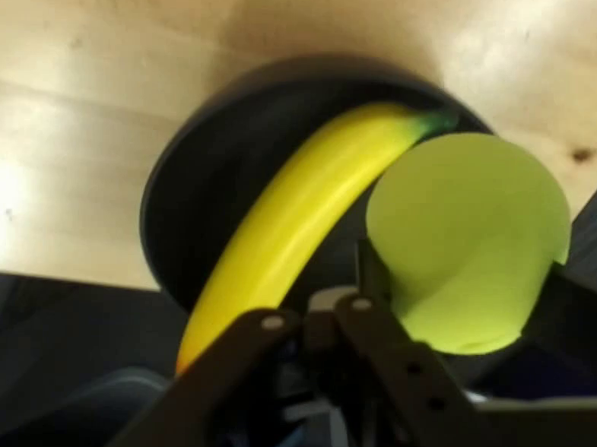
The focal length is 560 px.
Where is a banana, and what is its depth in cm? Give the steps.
Location: (352, 148)
Endpoints: (263, 192), (317, 245)
Span in pixels = sqrt((317 - 263)**2 + (245 - 192)**2) = 76 px
Real span ~ 3.4 cm
Distance = focal length * real span / span in pixels = 560 * 3.4 / 76 = 25.1 cm
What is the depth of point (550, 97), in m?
0.29
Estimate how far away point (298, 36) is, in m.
0.25
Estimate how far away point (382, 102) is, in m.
0.27
